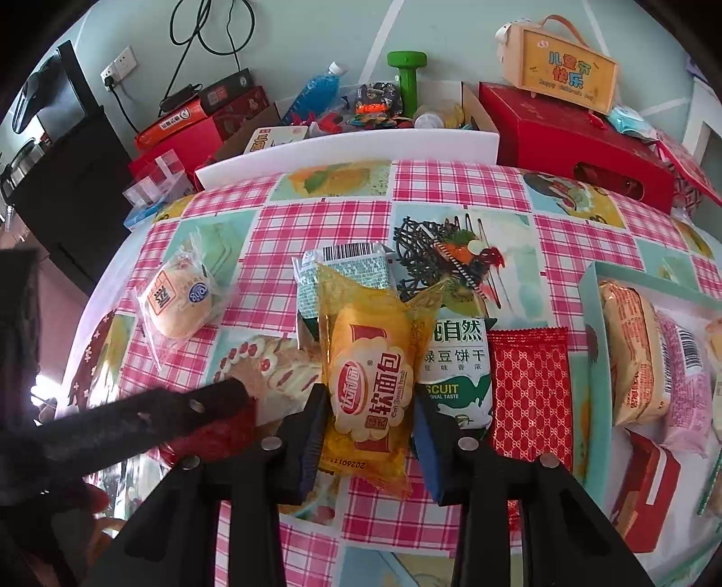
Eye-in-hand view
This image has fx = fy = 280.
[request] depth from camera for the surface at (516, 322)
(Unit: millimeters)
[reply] Estimated at 168 millimeters.
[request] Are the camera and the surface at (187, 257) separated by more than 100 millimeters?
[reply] Yep
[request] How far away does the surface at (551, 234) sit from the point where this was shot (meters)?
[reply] Maybe 0.19 meters.
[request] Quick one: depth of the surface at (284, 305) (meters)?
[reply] The camera is 0.20 meters from the surface at (284, 305).
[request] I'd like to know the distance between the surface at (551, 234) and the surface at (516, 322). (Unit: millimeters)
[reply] approx 97 millimeters
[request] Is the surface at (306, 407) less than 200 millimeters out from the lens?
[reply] Yep
